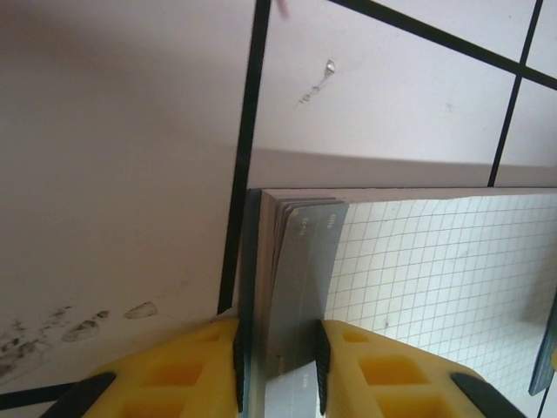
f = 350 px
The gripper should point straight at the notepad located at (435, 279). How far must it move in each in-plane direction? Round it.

It needs 5 centimeters to the right and 0 centimeters up.

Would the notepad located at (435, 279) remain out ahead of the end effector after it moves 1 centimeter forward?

yes

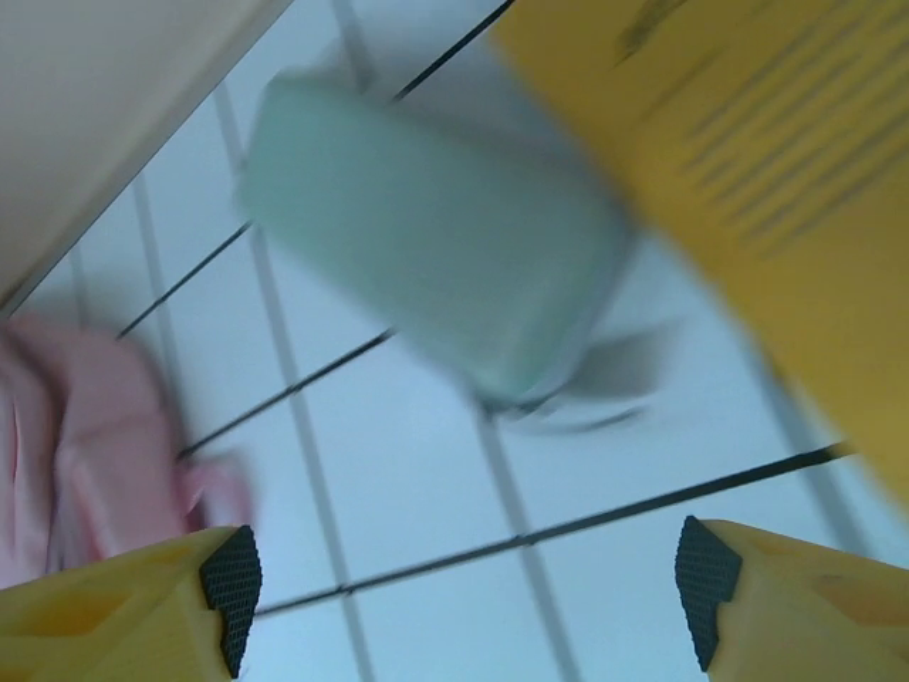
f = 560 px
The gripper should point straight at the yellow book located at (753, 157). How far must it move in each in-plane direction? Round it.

It needs 9 centimeters to the right and 5 centimeters up.

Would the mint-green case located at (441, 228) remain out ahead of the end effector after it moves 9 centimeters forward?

yes

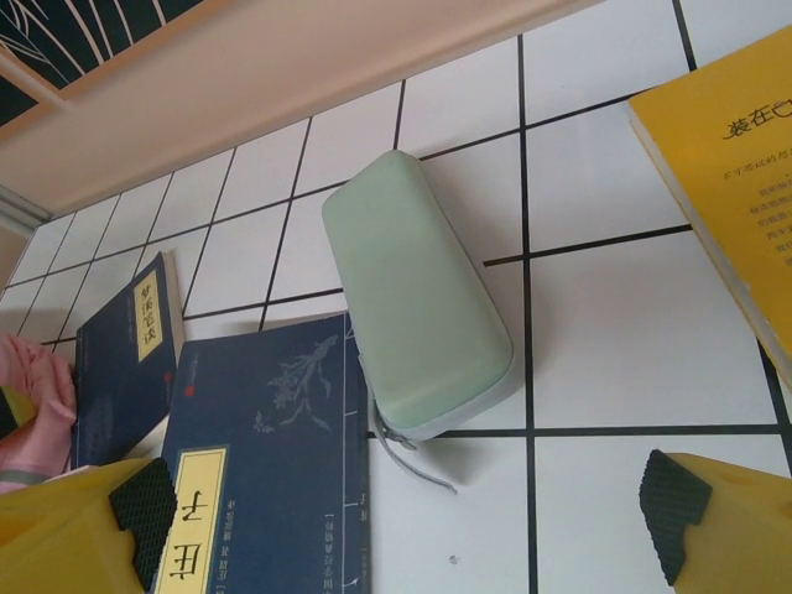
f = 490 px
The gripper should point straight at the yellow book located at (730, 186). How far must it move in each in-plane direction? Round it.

It needs 15 centimeters to the right and 2 centimeters up.

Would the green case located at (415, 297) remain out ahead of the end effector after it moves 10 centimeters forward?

yes

